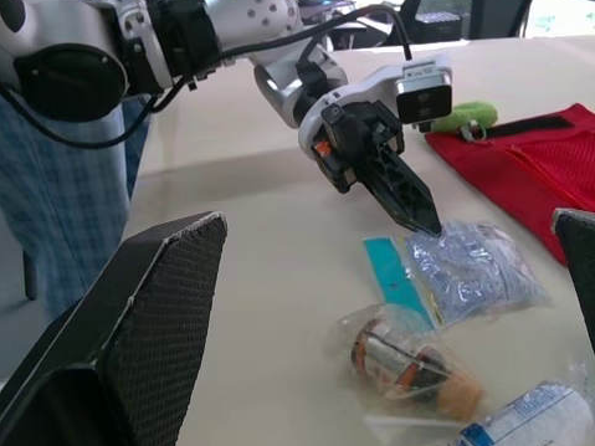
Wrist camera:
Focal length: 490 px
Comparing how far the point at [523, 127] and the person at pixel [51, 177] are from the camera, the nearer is the point at [523, 127].
